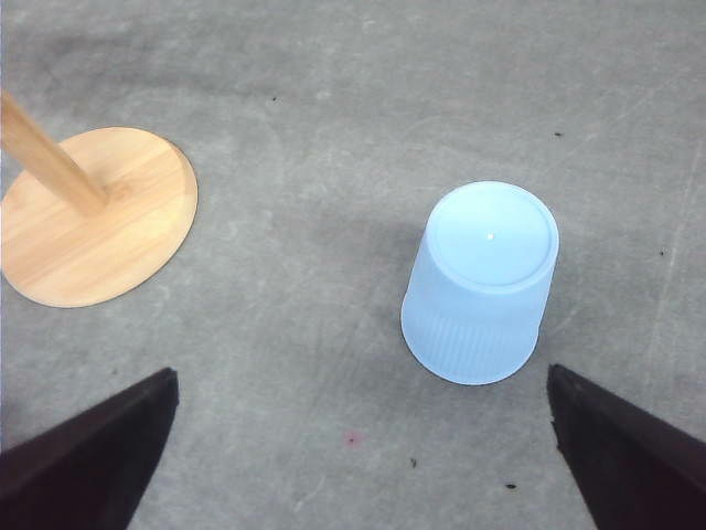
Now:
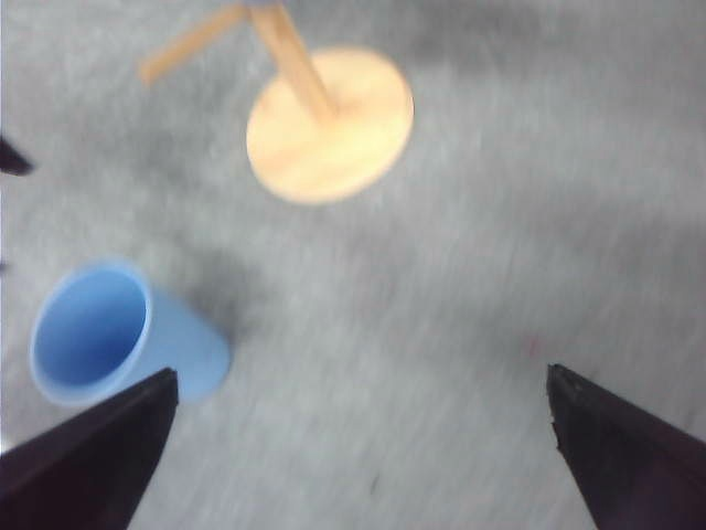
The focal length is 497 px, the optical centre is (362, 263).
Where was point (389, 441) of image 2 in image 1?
out of view
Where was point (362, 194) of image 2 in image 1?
[145, 287]
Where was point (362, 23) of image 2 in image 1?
[130, 100]
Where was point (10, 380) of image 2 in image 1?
out of view
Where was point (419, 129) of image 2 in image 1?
[205, 207]
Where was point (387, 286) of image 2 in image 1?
[185, 392]
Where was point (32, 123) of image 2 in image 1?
out of view
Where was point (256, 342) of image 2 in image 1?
hidden
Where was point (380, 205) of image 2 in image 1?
[167, 297]
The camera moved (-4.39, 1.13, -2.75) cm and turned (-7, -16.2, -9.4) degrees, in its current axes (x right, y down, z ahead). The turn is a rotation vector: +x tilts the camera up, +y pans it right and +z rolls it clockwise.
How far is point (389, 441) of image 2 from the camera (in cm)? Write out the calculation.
Same point in image 1: out of view, so can't triangulate
Estimated depth ~ 31.8 cm
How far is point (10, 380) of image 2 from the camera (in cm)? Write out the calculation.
Same point in image 1: out of view, so can't triangulate
Estimated depth ~ 42.5 cm
